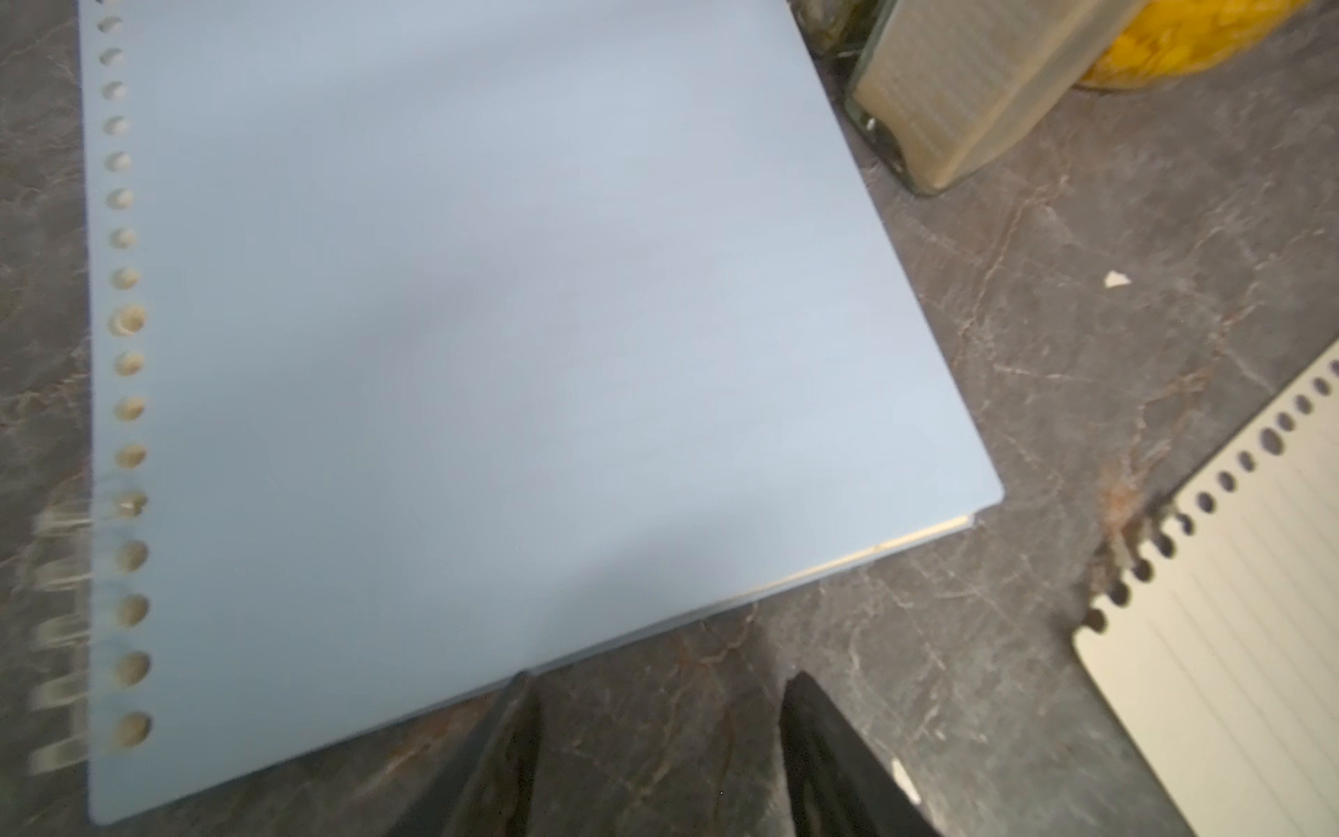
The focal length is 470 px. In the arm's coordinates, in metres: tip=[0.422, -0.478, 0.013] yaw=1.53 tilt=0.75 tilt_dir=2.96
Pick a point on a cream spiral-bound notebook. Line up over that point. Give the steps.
Cream spiral-bound notebook: at (1211, 658)
Spot straight below the gripper: (663, 681)
Error right in the picture ≈ 0.133 m
Error up in the picture ≈ 0.001 m
Picture right, in the arm's axes = (cos(yaw), sin(yaw)) = (cos(1.53), sin(1.53)) = (0.041, 0.999)
Picture up, in the arm's axes = (-sin(yaw), cos(yaw)) = (-0.999, 0.041)
Move = error right × picture right + error up × picture up = 0.133 × (0.041, 0.999) + 0.001 × (-0.999, 0.041) = (0.004, 0.133) m
New position = tip + move = (0.422, -0.478) + (0.004, 0.133) = (0.426, -0.345) m
Length of the move = √(0.004² + 0.133²) = 0.133 m
Lined up to begin with (within 0.02 m)? 0.133 ≥ 0.02, so no
